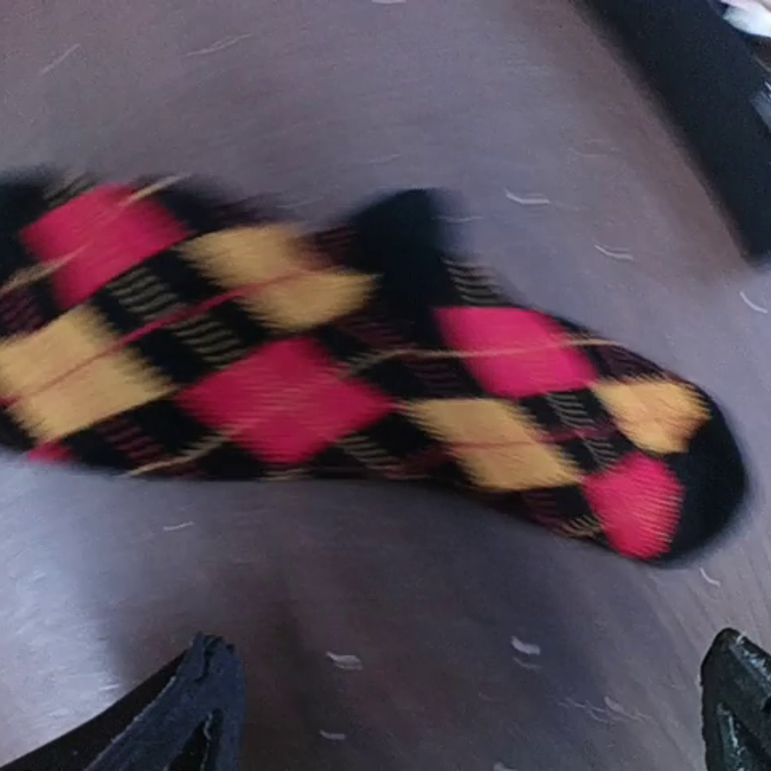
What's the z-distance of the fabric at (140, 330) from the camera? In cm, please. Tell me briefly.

Around 12.5 centimetres.

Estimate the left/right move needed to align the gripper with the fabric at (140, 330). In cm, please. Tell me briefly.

Close to 8.6 centimetres to the left.

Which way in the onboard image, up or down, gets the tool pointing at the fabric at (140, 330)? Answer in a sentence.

Shift up.

